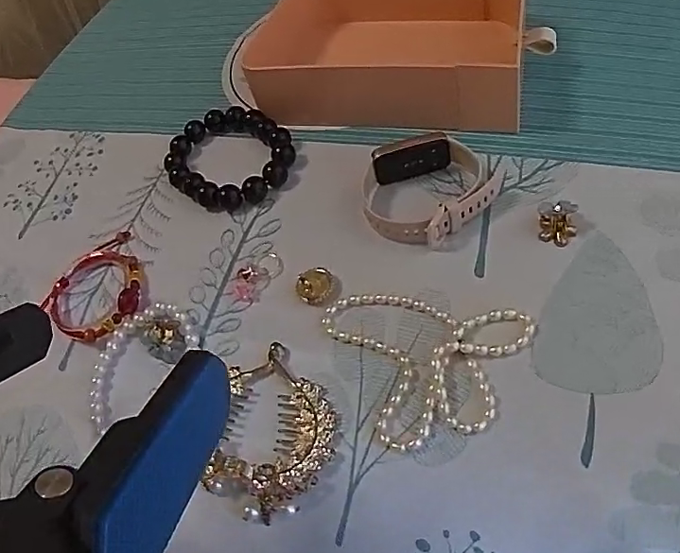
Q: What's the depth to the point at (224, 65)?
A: approximately 441 millimeters
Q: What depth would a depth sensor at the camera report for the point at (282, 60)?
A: approximately 407 millimeters
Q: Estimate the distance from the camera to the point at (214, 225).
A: approximately 348 millimeters
